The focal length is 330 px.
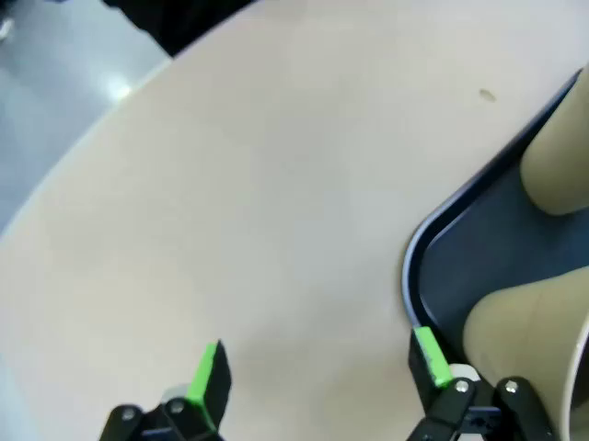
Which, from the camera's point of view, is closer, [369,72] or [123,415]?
[123,415]

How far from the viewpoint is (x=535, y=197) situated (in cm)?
20.8

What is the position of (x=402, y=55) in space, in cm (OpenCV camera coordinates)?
(9.6, -15.2, 26.1)

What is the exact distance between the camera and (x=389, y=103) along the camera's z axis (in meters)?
0.255

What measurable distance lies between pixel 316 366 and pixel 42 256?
1.030 ft

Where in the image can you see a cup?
[525,348]

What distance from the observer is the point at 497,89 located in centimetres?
23.9

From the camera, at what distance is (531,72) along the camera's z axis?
0.235 meters

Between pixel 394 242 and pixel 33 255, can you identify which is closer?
pixel 394 242

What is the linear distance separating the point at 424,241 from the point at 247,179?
14.5cm

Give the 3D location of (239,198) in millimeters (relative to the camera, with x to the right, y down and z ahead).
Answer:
(-44, -21, 264)

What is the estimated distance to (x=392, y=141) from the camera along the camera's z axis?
248mm

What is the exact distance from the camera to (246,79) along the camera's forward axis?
0.286 meters

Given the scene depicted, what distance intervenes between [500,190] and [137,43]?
1824 millimetres

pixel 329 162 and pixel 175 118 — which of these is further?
pixel 175 118

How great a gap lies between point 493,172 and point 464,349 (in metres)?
0.135

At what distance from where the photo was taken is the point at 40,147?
148.2cm

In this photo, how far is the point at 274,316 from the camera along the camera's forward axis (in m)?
0.242
